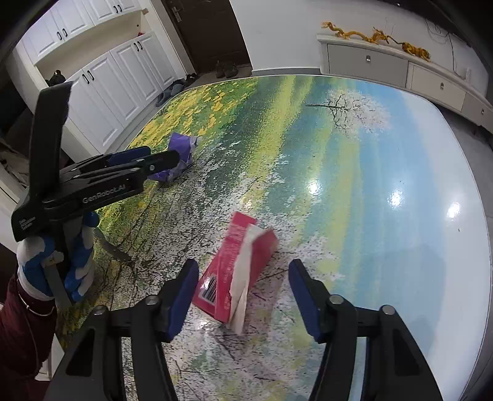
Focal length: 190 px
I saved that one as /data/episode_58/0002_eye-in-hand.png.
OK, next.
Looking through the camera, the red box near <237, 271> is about 11.1 centimeters away.
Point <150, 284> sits 15.0 centimeters from the camera.
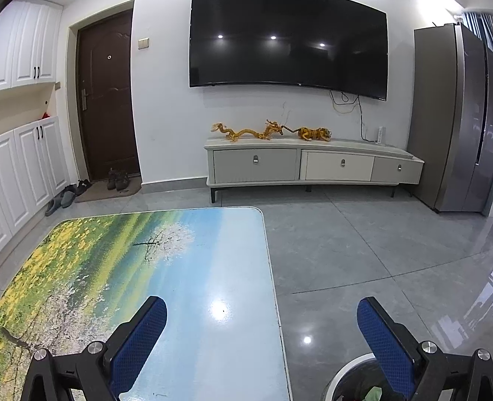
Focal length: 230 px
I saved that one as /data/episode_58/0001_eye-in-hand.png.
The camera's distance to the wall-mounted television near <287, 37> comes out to 134.0 centimeters.
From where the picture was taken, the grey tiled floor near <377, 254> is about 105.0 centimeters away.
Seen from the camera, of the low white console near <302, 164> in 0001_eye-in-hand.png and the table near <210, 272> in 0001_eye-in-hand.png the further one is the low white console.
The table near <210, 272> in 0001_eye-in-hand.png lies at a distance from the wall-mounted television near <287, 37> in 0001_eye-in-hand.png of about 168.3 centimeters.
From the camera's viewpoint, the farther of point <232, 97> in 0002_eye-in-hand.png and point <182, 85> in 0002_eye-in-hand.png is point <182, 85> in 0002_eye-in-hand.png.
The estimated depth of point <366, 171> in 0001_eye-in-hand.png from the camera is 159.8 centimeters.
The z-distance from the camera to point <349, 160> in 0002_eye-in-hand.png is 15.7 centimeters.
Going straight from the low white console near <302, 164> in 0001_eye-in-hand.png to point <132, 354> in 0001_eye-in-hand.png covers 157.4 centimeters.
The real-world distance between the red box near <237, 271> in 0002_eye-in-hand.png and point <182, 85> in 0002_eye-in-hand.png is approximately 237.9 centimeters.
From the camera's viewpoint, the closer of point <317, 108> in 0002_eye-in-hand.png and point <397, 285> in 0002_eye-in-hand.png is point <397, 285> in 0002_eye-in-hand.png.
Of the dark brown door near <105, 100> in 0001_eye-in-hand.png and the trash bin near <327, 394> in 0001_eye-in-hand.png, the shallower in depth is the trash bin.
